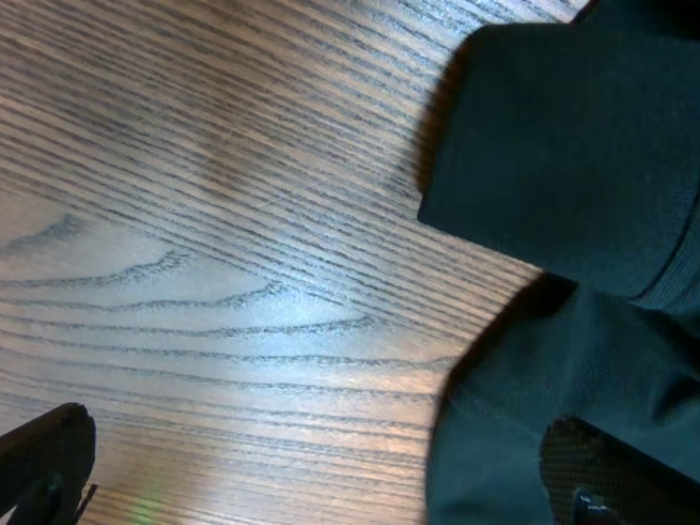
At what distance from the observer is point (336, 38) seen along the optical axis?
0.11m

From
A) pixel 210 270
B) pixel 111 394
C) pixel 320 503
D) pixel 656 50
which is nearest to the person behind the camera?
pixel 656 50

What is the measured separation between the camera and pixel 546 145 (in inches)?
4.62

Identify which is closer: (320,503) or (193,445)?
(193,445)

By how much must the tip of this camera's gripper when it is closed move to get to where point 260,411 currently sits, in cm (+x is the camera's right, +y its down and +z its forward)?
(-2.6, 2.1, 7.7)

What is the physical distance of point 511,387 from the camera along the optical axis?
163mm

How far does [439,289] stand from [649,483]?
8.5cm

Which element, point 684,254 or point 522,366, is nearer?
point 684,254

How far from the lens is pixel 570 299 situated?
150 mm

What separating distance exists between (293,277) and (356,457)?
0.284 feet

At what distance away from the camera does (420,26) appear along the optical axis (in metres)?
0.11

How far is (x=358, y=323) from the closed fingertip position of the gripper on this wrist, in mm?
62

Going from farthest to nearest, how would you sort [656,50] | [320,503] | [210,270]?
[320,503] → [210,270] → [656,50]

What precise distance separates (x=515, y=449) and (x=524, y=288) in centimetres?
7.0

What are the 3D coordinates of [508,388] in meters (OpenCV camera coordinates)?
(0.053, 0.043, 0.163)

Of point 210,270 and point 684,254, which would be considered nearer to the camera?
point 684,254

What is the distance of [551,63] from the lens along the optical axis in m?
0.11

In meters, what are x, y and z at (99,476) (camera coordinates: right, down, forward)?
(-0.102, 0.087, 0.185)

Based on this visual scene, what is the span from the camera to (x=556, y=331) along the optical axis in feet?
0.50

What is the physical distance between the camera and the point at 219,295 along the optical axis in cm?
14.6

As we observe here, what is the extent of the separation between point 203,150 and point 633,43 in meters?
0.10

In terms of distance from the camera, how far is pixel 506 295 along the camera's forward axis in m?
0.15

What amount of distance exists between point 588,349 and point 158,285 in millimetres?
139

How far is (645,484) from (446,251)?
0.08 meters

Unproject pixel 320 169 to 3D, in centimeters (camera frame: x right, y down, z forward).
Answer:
(-0.8, -2.5, 12.8)

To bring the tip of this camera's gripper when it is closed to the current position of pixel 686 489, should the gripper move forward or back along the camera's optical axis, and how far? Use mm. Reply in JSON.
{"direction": "back", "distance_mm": 29}

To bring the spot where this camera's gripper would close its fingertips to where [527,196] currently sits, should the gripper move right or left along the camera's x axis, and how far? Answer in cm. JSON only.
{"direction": "right", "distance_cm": 5.1}
